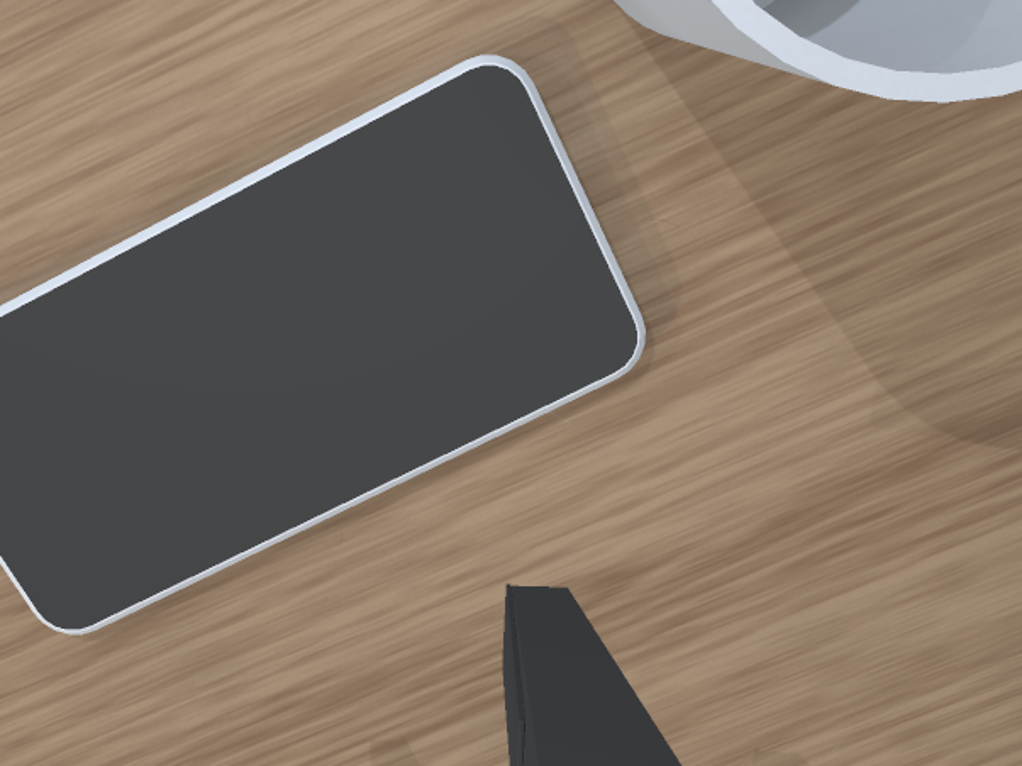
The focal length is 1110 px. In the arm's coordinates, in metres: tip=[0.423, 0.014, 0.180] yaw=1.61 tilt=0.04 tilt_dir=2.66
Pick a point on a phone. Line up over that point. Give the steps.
Phone: at (278, 349)
Going straight down, the gripper lands at: (321, 380)
Error right in the picture ~ -0.009 m
Error up in the picture ~ 0.006 m
Picture right, in the arm's axes = (cos(yaw), sin(yaw)) = (cos(1.61), sin(1.61)) = (-0.039, 0.999)
Picture up, in the arm's axes = (-sin(yaw), cos(yaw)) = (-0.999, -0.039)
Move = error right * picture right + error up * picture up = -0.009 * (-0.039, 0.999) + 0.006 * (-0.999, -0.039) = (-0.006, -0.009) m
Goal = tip + move = (0.423, 0.014) + (-0.006, -0.009) = (0.417, 0.005) m
Distance to move = sqrt((-0.006)**2 + (-0.009)**2) = 0.011 m
Already lined up (within 0.02 m)? 0.011 < 0.02, so yes
